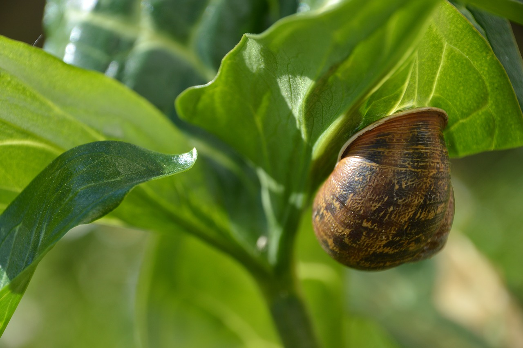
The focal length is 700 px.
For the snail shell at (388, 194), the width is 3 centimeters.
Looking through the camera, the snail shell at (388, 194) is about 12 centimeters away.
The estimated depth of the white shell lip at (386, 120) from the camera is 12 centimeters.
